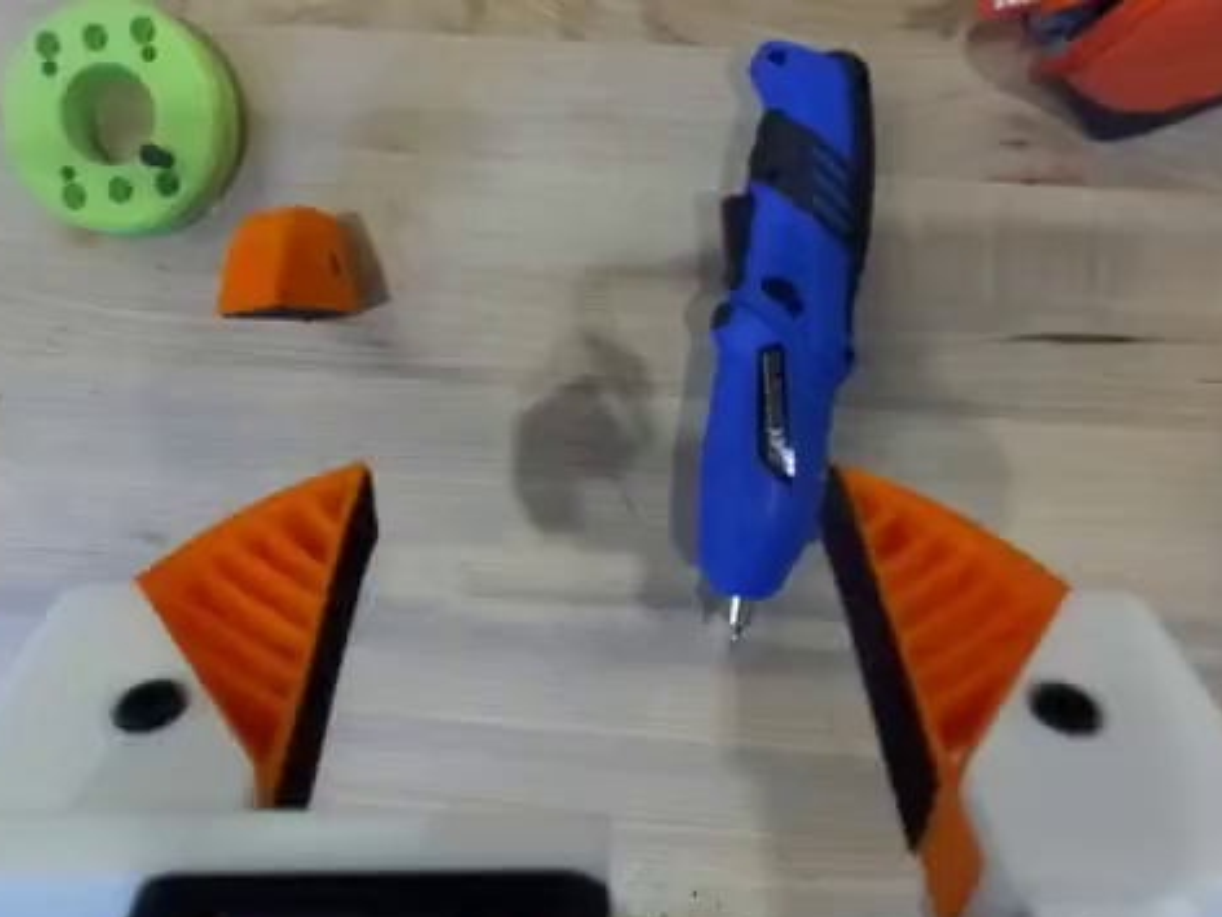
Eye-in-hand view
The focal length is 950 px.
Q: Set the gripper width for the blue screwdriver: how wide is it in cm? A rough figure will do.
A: ~5 centimeters.
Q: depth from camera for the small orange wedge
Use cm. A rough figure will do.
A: ~32 centimeters.
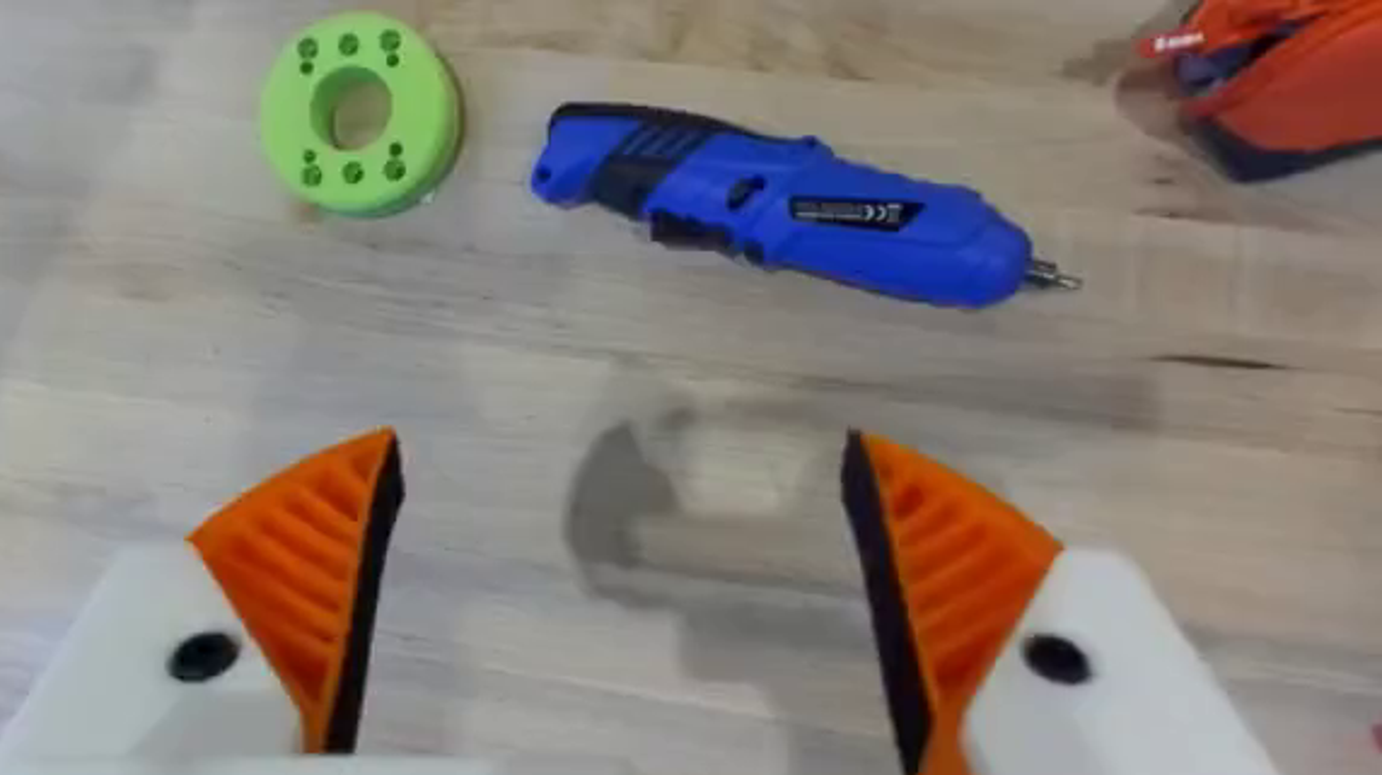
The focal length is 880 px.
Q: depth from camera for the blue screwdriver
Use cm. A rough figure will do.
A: ~35 centimeters.
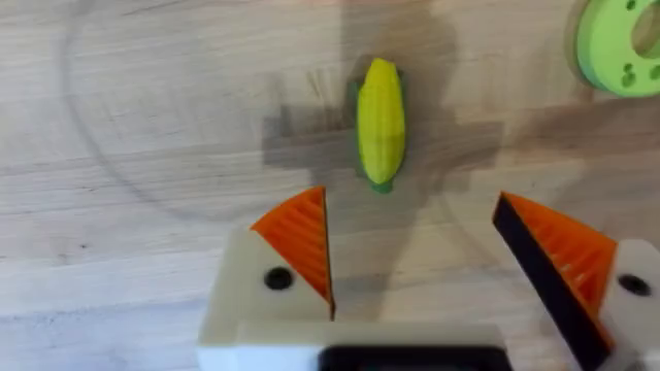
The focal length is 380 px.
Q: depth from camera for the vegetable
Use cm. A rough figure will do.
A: ~25 centimeters.
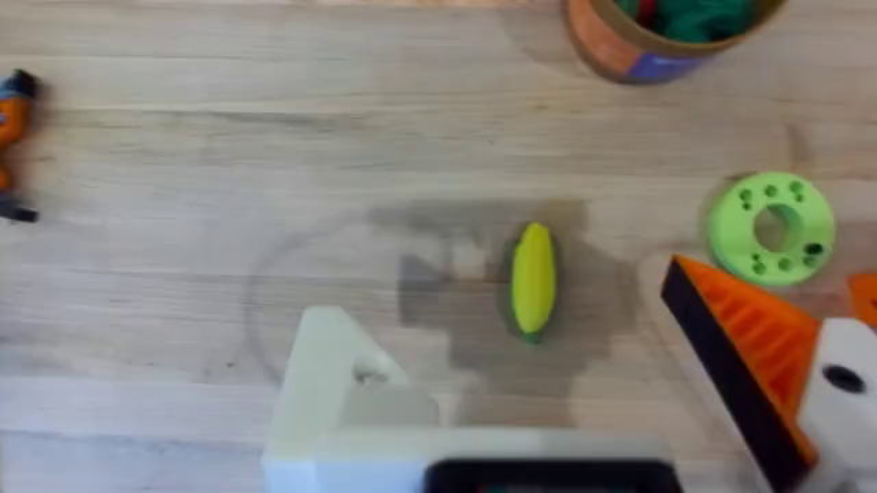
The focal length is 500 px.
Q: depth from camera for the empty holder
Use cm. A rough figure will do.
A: ~35 centimeters.
